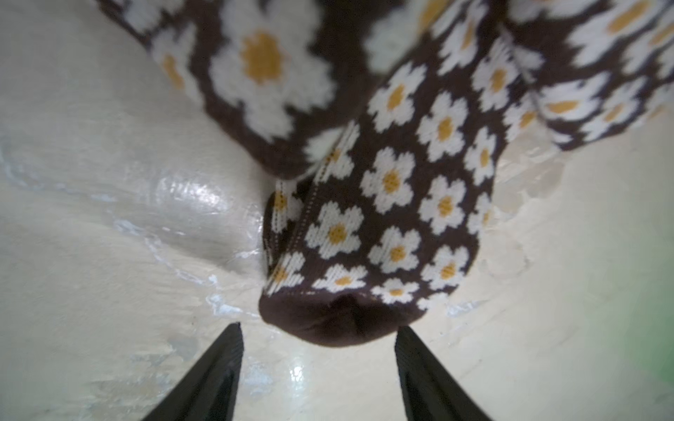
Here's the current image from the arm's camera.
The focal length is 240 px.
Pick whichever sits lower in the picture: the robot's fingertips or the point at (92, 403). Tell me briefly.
In the picture, the point at (92, 403) appears lower than the robot's fingertips.

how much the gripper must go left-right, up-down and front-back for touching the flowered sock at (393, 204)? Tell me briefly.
Head 2.3 cm right, 5.1 cm up and 1.2 cm forward.

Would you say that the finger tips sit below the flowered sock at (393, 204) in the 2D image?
Yes.

